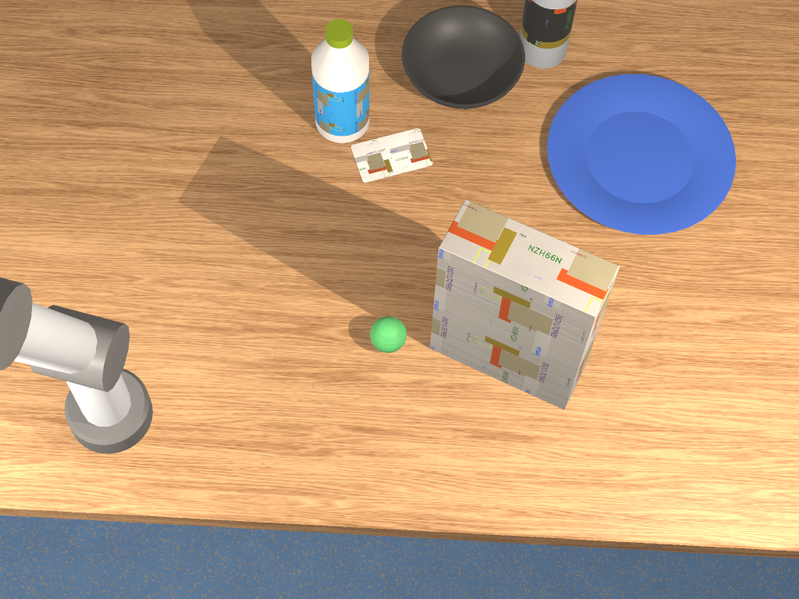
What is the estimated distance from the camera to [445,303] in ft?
4.647

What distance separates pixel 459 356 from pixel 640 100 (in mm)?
407

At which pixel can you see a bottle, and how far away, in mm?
(341,84), 1540 mm

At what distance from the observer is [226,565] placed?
2.336 m

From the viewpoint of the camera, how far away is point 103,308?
154.7cm

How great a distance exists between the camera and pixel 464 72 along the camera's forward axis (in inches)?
66.53

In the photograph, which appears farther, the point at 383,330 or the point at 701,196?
the point at 701,196

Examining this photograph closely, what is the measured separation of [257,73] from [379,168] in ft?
0.653

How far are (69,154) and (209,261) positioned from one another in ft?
0.727

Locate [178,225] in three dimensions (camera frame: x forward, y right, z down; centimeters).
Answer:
(159.5, -25.3, -8.4)

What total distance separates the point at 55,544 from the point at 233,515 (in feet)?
3.304

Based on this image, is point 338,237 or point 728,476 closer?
point 728,476

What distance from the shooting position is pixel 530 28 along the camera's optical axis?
1.644m

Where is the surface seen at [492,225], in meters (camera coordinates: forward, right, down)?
(1.332, 0.089, -0.070)

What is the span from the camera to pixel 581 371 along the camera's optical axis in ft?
4.921

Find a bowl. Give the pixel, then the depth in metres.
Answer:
[463,56], 1.700 metres

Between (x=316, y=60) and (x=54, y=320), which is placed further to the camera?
(x=316, y=60)

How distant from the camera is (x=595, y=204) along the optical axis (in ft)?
5.257

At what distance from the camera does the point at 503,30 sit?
5.538 feet
